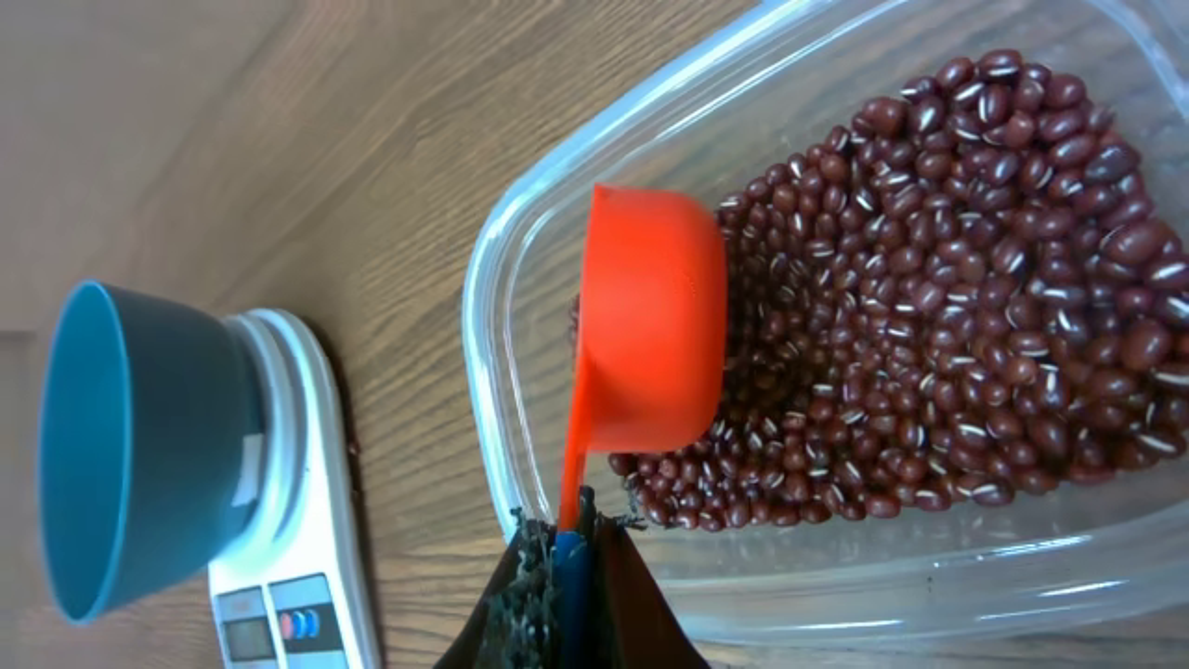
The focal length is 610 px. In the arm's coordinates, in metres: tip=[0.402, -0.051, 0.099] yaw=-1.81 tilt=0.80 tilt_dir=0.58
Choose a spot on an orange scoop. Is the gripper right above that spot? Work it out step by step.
Orange scoop: pixel (649, 326)
Spot straight below the gripper: (769, 487)
Offset right in the image ≈ 0.000 m
Offset up in the image ≈ 0.037 m
Image right, in the arm's axes = (cos(yaw), sin(yaw)) = (cos(-1.81), sin(-1.81)) = (-0.237, -0.972)
Image up, in the arm's axes = (-sin(yaw), cos(yaw)) = (0.972, -0.237)
Move = offset right * image right + offset up * image up = 0.000 * (-0.237, -0.972) + 0.037 * (0.972, -0.237) = (0.036, -0.009) m
Target = tip + move = (0.402, -0.051) + (0.036, -0.009) = (0.438, -0.060) m
Distance to move = sqrt(0.036^2 + (-0.009)^2) = 0.037 m
Lined up (within 0.02 m)? 0.037 >= 0.02, so no
